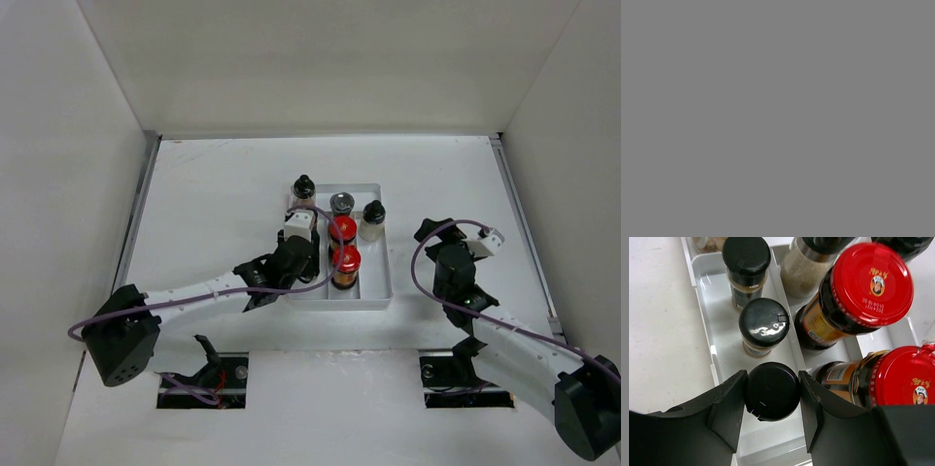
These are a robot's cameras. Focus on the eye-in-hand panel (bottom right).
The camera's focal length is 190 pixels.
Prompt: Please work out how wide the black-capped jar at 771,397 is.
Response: 3.7 cm.

